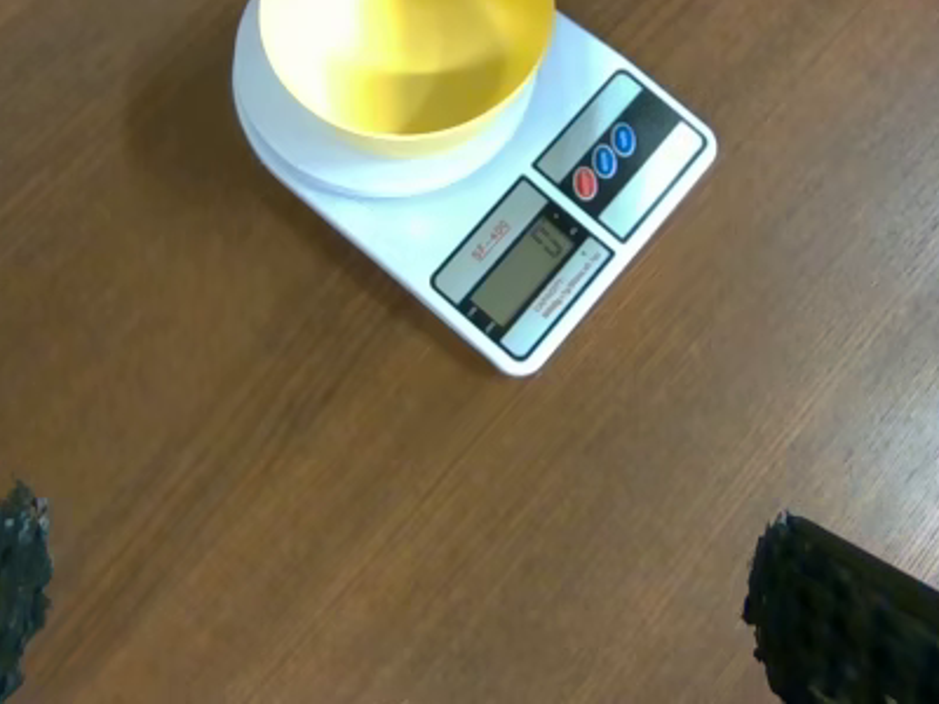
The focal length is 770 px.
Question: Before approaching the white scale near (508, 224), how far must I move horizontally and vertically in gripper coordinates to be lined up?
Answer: 4.4 centimeters to the right, 5.7 centimeters down

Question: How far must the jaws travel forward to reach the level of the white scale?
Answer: 25.4 centimeters

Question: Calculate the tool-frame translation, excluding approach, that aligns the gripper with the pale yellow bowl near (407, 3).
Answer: 0.2 centimeters to the left, 3.3 centimeters up

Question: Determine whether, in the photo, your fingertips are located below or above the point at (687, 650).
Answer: Above

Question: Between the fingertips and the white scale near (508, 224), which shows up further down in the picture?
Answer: The fingertips

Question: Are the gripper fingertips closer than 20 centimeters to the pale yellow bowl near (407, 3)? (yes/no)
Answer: No

